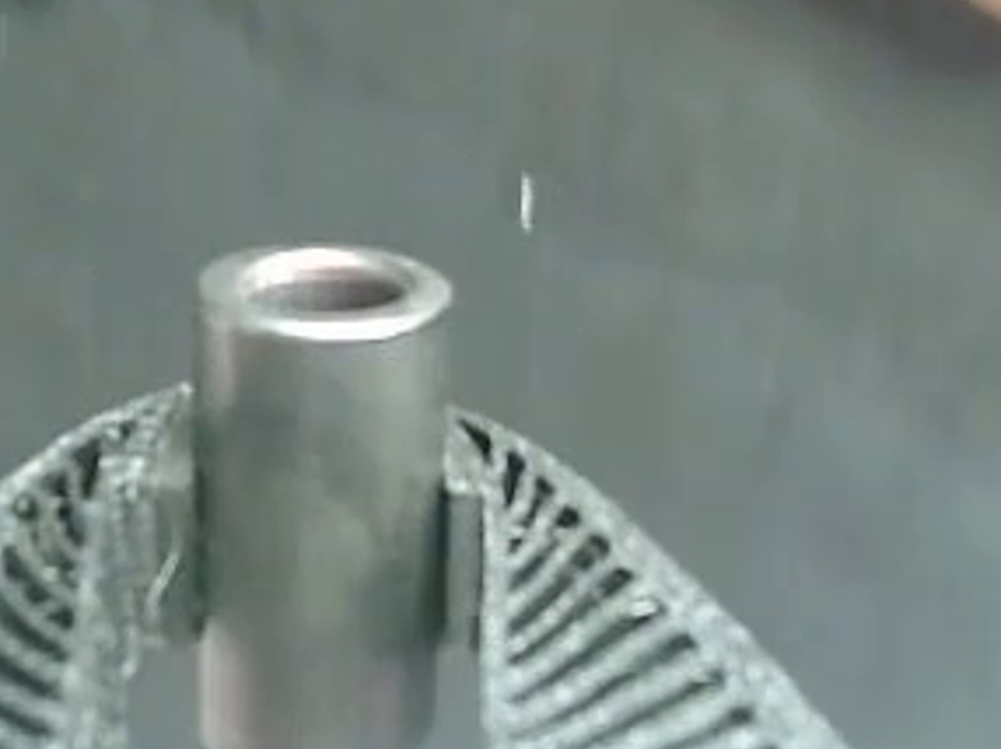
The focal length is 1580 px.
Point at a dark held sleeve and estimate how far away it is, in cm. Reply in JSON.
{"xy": [323, 505], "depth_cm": 11.9}
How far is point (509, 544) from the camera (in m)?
0.12
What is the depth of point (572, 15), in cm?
31.1
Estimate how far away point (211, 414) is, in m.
0.12
